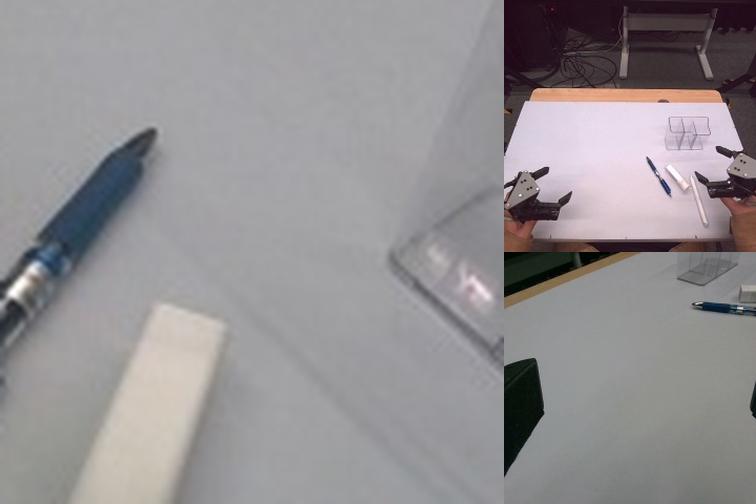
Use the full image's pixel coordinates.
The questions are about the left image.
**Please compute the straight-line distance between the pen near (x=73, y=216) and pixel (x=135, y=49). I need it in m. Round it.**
0.09

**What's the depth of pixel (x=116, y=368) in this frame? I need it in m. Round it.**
0.25

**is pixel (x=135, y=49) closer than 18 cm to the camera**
No.

